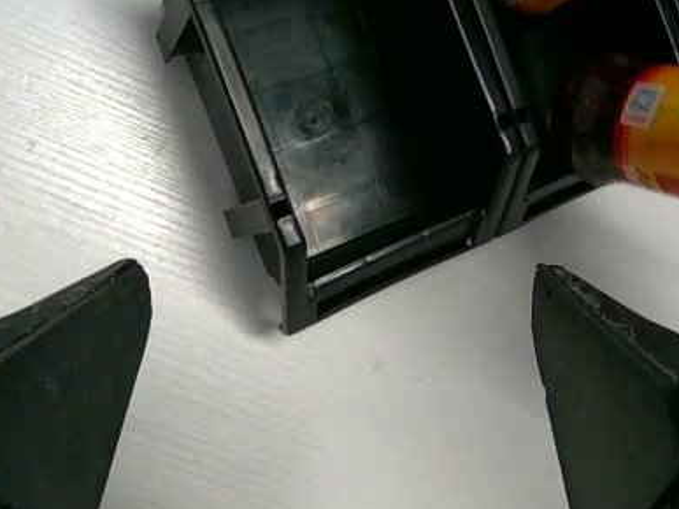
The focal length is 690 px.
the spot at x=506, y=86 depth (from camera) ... 30.3 centimetres
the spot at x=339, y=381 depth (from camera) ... 35.5 centimetres
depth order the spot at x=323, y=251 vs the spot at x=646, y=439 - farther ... the spot at x=323, y=251
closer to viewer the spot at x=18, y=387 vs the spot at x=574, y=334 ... the spot at x=18, y=387
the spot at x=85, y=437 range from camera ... 12.0 centimetres
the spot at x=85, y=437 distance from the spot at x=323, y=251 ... 23.7 centimetres
